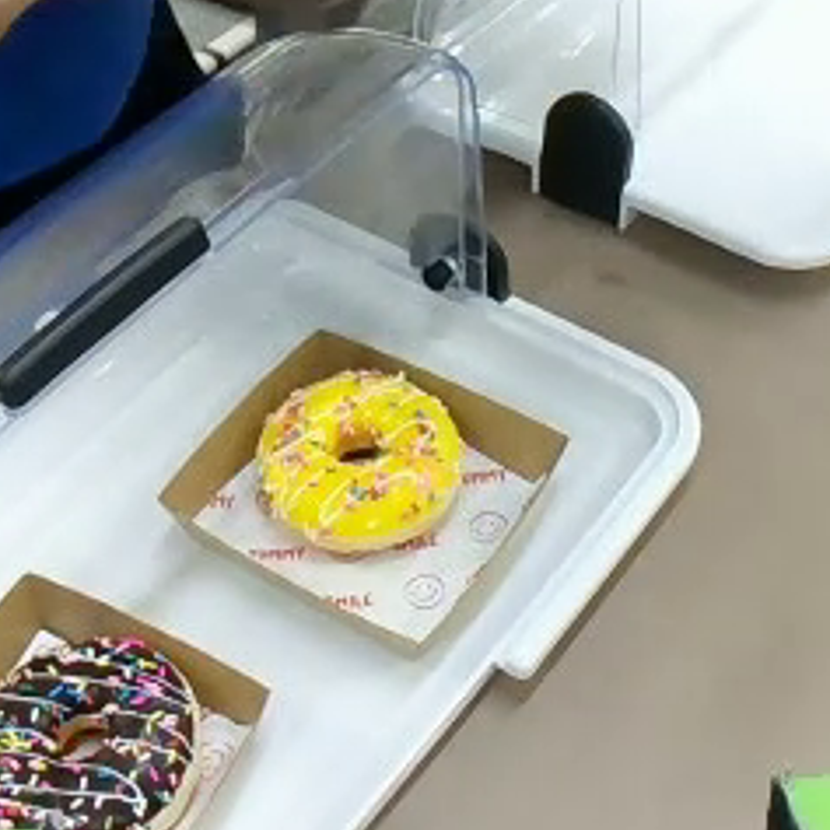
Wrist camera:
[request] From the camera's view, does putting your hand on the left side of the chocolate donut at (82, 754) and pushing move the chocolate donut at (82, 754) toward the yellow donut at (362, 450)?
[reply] Yes
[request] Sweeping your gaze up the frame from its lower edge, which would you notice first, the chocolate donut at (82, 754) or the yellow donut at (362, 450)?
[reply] The chocolate donut
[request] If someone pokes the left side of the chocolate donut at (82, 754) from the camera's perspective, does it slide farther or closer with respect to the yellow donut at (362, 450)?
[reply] Closer
